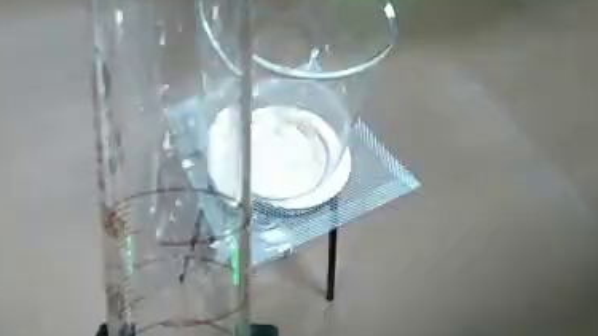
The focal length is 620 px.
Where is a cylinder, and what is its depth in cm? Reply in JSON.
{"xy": [173, 34], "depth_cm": 10.9}
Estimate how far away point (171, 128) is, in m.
0.114
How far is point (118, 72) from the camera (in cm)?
11.2
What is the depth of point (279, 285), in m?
0.490
